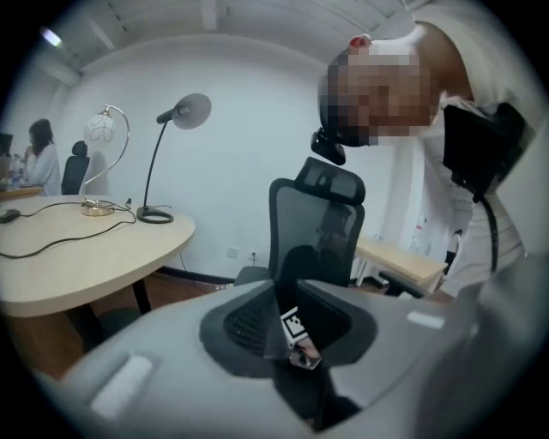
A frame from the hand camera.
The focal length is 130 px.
How far does the spot at (x=250, y=115) lie from the point of view of this shot?
[a] 0.229 metres [b] 0.357 metres [c] 0.866 metres [d] 0.556 metres
-> c
How far does the spot at (x=199, y=245) lie from the point of view of this shot?
[a] 0.431 metres [b] 0.945 metres
-> b
How far does the spot at (x=377, y=256) lie from the point of view of this shot?
[a] 1.884 metres [b] 0.291 metres [c] 0.543 metres [d] 1.011 metres
-> c
How far does the spot at (x=277, y=262) lie from the point of view of this shot?
[a] 0.494 metres [b] 0.292 metres [c] 0.837 metres
-> a
